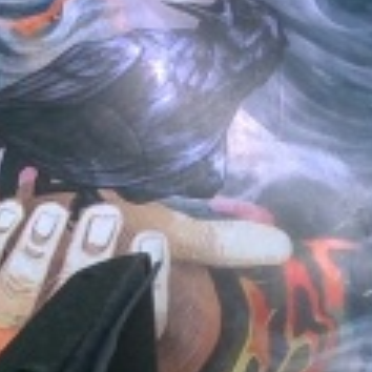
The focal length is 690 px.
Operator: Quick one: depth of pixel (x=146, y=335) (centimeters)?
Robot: 8.4cm
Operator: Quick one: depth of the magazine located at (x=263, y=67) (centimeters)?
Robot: 11.0cm
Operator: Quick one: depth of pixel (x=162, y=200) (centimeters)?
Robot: 10.2cm
